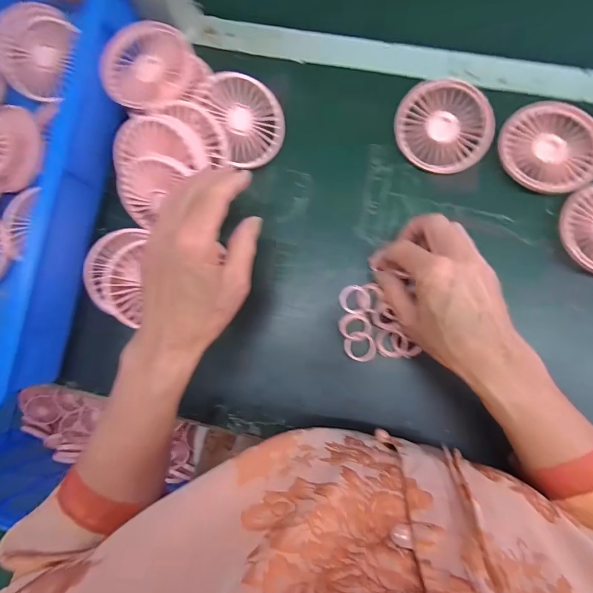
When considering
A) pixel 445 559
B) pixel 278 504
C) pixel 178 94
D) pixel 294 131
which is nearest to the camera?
pixel 445 559

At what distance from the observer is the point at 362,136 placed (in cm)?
37.0

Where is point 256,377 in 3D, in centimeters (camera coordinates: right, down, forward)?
(-4.1, 8.3, 36.2)

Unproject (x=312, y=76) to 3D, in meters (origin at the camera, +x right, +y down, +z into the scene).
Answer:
(0.017, -0.237, 0.382)

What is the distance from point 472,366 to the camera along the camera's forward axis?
25.5 cm

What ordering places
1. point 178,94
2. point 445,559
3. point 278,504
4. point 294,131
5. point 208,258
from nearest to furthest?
1. point 445,559
2. point 278,504
3. point 208,258
4. point 178,94
5. point 294,131

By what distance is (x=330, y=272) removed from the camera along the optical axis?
365 millimetres

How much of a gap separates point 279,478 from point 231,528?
0.128ft

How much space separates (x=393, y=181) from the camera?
36.1cm

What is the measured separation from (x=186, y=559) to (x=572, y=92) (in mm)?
505

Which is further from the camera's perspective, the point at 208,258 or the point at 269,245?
the point at 269,245

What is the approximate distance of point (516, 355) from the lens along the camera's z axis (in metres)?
0.253

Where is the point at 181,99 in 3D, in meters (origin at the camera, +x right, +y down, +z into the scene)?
(-0.110, -0.188, 0.337)

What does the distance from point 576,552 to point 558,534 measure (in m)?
0.010

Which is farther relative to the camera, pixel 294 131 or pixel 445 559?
pixel 294 131

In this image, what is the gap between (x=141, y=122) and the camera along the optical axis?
1.033ft

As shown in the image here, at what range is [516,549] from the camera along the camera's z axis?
18.5 centimetres

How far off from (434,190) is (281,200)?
0.507 ft

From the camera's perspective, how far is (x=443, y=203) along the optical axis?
0.354 m

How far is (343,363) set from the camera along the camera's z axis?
13.95 inches

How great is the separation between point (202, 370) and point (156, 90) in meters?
0.276

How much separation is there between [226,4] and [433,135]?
0.291 metres
